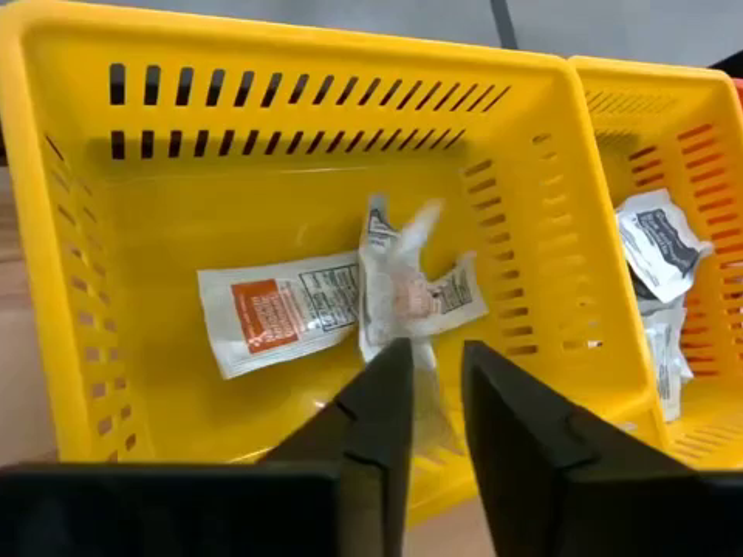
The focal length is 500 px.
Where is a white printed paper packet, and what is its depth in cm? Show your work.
Position in the image: (277, 307)
Edges: (207, 325), (356, 306)
Span in the image = √((356 - 207)² + (325 - 306)²) = 150 px
True span ≈ 4.6 cm
Depth = focal length × true span / span in the image = 500 × 4.6 / 150 = 15.3 cm
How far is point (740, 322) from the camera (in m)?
0.228
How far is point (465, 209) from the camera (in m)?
0.198
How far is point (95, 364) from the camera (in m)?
0.096
